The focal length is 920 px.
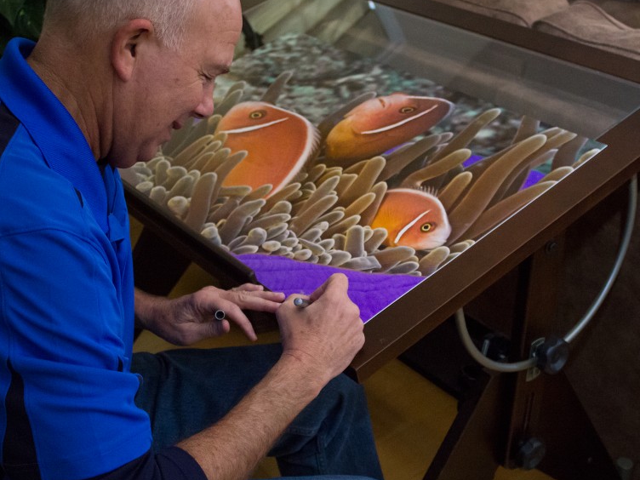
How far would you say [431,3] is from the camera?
1978 mm

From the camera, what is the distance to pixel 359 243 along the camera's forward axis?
1357mm

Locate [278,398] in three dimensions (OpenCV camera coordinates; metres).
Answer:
(-0.05, 0.19, 1.11)

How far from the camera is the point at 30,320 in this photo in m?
0.93

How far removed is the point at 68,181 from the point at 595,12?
130 cm

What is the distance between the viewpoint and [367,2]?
2053 millimetres

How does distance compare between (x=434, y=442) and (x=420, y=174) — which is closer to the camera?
(x=420, y=174)

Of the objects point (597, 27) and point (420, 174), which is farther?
point (597, 27)

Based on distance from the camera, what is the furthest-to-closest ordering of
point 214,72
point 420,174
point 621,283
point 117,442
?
point 621,283 > point 420,174 > point 214,72 > point 117,442

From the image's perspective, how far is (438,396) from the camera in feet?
7.40

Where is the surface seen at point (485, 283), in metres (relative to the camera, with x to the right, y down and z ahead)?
(0.22, 0.06, 1.22)

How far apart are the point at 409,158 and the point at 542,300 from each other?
1.06ft

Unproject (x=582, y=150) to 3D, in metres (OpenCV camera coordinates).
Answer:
(0.41, -0.14, 1.42)

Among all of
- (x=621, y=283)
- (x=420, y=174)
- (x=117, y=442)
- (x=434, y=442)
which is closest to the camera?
(x=117, y=442)

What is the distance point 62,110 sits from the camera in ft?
3.56

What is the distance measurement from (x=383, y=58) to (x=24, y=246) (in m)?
1.10

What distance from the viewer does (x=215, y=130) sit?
68.0 inches

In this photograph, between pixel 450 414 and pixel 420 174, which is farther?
pixel 450 414

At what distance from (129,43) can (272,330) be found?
17.8 inches

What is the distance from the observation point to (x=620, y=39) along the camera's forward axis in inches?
68.4

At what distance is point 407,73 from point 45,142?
92cm

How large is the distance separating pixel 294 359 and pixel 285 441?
361 mm

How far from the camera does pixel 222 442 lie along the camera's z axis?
1.08 m
